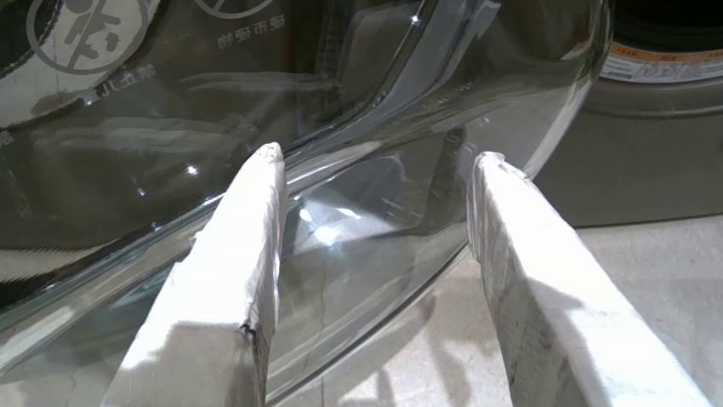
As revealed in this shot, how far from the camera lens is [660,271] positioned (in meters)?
0.875

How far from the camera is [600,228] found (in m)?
0.895

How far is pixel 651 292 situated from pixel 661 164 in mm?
221

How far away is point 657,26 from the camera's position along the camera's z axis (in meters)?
0.584

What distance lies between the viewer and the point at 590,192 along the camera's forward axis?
78.3 cm

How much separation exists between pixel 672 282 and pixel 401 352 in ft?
1.404

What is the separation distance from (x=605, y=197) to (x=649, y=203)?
0.086m

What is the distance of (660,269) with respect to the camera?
2.877 ft

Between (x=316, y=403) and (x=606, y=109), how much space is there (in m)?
0.516

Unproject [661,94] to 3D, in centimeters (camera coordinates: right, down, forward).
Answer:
(32.2, -11.8, 62.1)

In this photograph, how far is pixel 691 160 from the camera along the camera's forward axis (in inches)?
29.26

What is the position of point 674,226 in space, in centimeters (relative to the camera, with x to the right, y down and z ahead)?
(49.8, 3.6, 91.8)

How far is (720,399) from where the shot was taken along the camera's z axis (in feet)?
2.588

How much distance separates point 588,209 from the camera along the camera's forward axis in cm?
83.5
